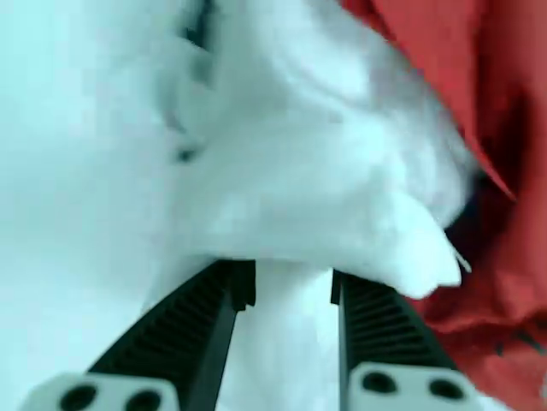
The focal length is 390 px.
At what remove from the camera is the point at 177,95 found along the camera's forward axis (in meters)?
0.169

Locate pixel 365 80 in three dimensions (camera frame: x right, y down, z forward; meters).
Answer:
(0.029, -0.040, 0.123)

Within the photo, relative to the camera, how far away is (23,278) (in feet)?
0.617

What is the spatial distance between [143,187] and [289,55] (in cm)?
9.9

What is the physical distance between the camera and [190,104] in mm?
164

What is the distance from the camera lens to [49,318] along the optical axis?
0.188 metres

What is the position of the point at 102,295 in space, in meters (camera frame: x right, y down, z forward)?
(-0.083, 0.043, 0.187)

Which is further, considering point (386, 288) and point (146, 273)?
point (146, 273)

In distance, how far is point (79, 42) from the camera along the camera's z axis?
6.59 inches

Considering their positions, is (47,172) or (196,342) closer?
(196,342)

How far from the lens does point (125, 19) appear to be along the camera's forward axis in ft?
0.555

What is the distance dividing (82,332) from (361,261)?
0.148 meters

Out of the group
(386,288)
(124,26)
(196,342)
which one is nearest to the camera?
(196,342)

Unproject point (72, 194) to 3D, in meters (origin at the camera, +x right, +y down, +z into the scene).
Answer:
(-0.096, -0.005, 0.183)

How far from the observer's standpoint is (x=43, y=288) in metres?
0.188

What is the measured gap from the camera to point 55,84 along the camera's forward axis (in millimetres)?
169

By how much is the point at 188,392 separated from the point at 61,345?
14.7 centimetres

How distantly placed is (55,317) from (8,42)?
0.410 feet

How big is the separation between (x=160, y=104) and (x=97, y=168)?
43 millimetres

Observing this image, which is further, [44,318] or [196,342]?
[44,318]

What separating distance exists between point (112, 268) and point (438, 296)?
14.8 cm

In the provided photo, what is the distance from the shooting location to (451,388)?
7.4 cm

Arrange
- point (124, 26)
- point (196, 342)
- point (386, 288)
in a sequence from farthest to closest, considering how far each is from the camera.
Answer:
1. point (124, 26)
2. point (386, 288)
3. point (196, 342)
